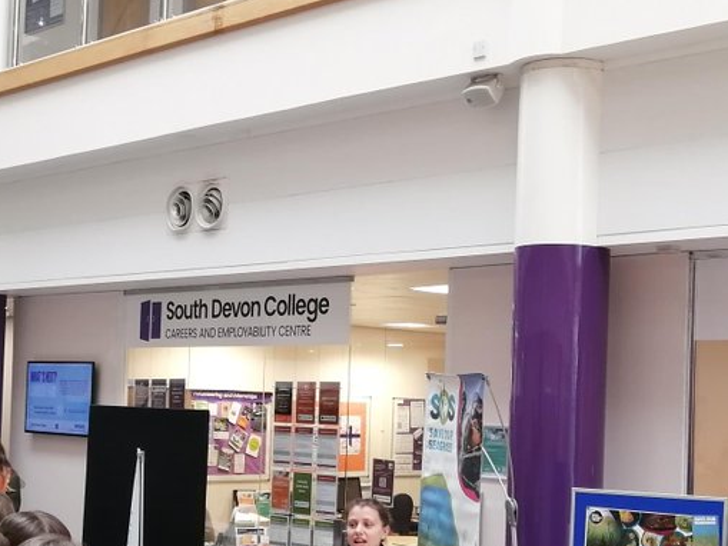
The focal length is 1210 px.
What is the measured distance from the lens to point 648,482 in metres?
6.28

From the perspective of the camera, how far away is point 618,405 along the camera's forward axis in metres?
6.50

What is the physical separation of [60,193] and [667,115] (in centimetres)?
571

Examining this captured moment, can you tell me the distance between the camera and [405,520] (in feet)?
32.6

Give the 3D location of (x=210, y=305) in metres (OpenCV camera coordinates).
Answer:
(-1.15, 0.25, 9.19)

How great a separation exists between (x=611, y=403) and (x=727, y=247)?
3.52 ft

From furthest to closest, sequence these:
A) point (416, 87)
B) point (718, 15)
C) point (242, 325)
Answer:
point (242, 325), point (416, 87), point (718, 15)

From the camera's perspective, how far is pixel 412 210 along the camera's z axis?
7244 mm

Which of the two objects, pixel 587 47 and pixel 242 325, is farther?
pixel 242 325

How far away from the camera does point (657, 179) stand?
5.96 metres

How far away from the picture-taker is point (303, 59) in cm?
751

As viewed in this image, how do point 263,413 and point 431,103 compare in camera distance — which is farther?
point 263,413

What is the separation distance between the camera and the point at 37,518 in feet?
11.5

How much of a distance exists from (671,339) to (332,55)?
265 cm

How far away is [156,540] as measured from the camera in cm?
624

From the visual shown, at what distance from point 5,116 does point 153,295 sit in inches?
73.8

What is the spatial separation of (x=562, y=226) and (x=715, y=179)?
77 centimetres

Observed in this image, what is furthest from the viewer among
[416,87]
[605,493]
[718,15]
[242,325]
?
[242,325]

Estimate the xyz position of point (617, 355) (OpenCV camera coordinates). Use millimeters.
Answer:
(1390, 452, 6530)

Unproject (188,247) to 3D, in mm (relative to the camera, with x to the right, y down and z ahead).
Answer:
(-1266, -171, 8866)

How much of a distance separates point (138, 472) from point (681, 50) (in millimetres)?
3483

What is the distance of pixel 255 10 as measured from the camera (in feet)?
25.6
